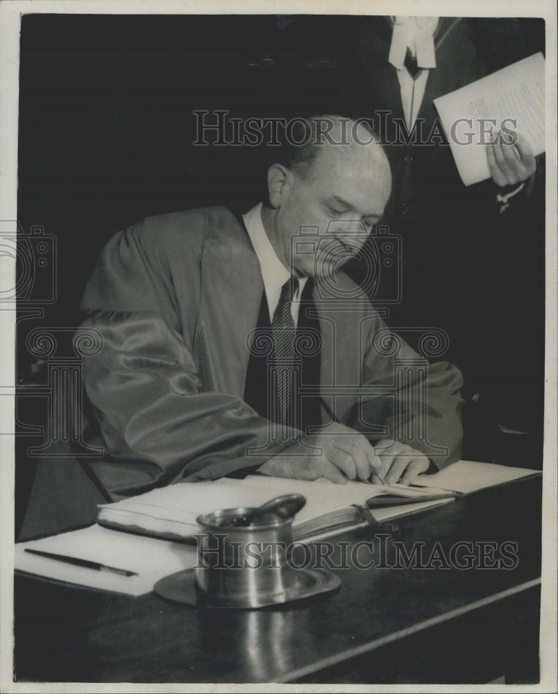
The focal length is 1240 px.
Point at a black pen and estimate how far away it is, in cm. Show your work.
Position in the image: (82, 563)
Edge pixels: (25, 549), (136, 575)
Size in pixels = sqrt((136 - 25)^2 + (575 - 549)^2) = 114 px
Real size: about 16.3 cm
Distance = focal length * real size / size in pixels = 1240 * 16.3 / 114 = 177.3 cm
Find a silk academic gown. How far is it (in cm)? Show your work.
Position in the image: (202, 367)
Edge pixels: (87, 384), (448, 364)
Size in pixels = sqrt((448 - 87)^2 + (384 - 364)^2) = 362 px
Real size: about 60.7 cm
Distance = focal length * real size / size in pixels = 1240 * 60.7 / 362 = 207.9 cm
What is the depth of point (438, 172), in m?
2.147
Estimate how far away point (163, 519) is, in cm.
185.4
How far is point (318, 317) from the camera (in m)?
2.129
